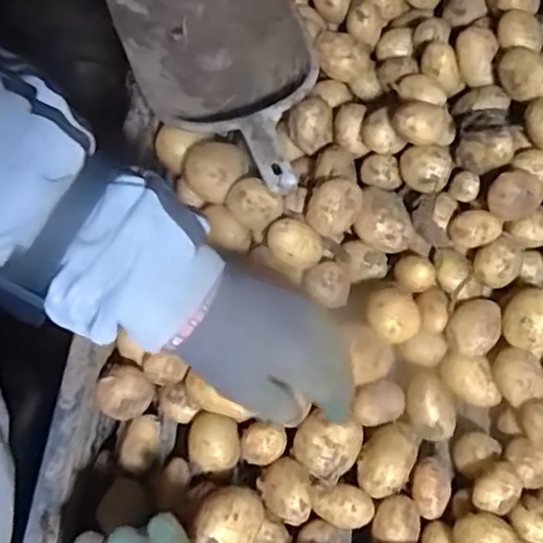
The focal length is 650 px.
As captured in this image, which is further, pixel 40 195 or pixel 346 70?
pixel 346 70

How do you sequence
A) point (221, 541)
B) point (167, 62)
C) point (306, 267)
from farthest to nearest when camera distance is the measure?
point (167, 62)
point (306, 267)
point (221, 541)

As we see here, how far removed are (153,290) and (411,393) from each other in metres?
0.25

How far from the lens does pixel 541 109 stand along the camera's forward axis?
1.813 feet

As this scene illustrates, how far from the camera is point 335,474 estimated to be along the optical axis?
1.750ft

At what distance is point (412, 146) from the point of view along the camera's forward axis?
1.958ft

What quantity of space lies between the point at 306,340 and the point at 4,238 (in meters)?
0.21

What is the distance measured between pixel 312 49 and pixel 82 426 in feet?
1.37

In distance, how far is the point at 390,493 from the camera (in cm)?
53.2

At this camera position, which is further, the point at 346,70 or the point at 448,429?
the point at 346,70

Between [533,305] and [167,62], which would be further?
[167,62]

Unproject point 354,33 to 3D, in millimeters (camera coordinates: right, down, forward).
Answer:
(89, -254, 679)

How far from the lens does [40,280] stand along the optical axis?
2.455 ft

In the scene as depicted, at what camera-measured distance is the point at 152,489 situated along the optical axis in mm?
548

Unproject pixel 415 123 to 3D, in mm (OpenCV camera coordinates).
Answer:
(129, -132, 568)

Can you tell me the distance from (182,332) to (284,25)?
410 millimetres

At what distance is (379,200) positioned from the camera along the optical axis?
0.61 meters

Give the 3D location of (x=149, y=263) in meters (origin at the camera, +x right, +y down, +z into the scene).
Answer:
(-0.076, -0.006, 0.419)

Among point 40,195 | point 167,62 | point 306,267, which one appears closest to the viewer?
point 40,195

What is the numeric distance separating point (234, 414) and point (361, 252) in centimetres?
19.5

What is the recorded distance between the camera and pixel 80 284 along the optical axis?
1.354 ft

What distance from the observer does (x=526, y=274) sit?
1.974 feet

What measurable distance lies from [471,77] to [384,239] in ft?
0.65
